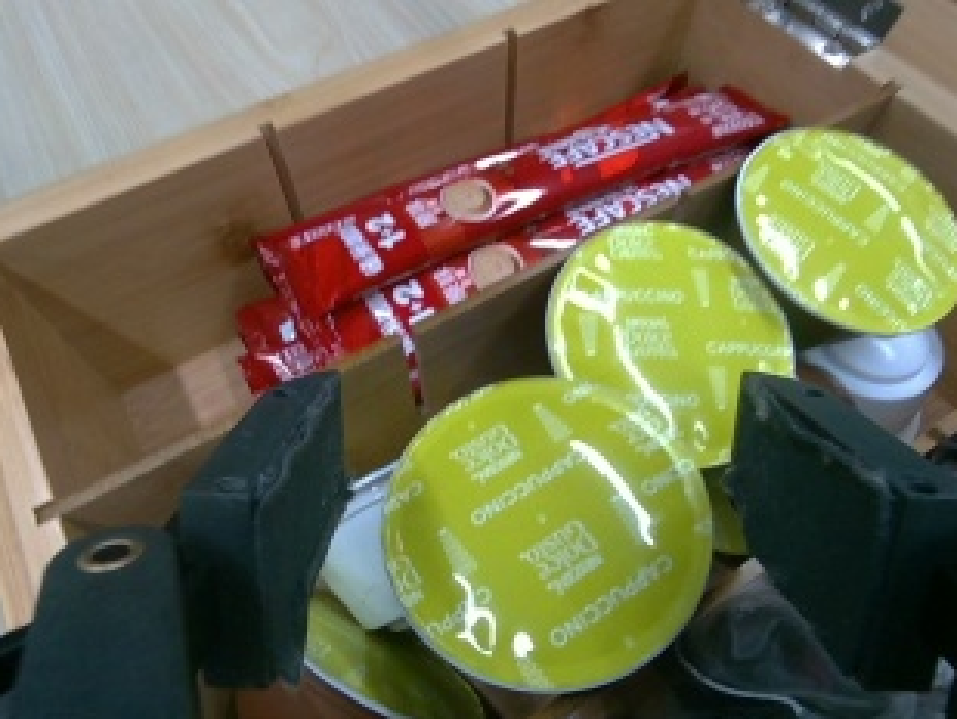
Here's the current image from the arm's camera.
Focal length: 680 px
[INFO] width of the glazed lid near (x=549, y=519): 51 mm
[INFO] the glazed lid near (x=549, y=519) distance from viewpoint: 106 mm
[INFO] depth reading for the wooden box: 166 mm
